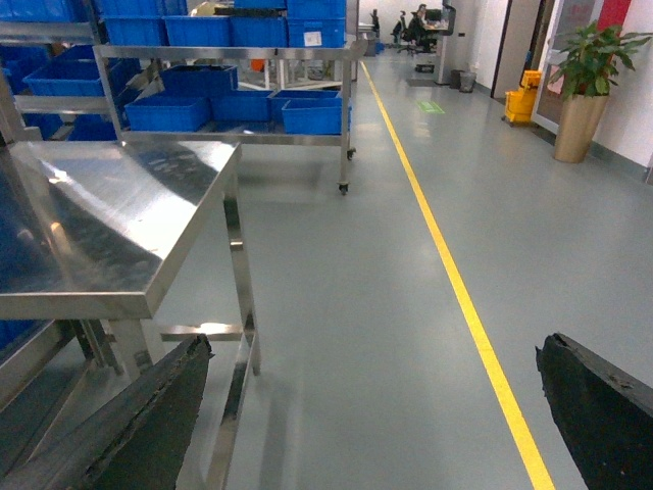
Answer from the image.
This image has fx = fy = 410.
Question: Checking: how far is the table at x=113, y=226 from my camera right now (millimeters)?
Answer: approximately 613 mm

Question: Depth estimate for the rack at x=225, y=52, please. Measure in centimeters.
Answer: approximately 235.1 cm

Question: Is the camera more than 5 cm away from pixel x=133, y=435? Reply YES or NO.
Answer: YES

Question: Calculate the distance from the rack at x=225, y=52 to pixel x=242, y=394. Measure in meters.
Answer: approximately 2.019 m

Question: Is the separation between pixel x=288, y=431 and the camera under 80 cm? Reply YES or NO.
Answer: NO

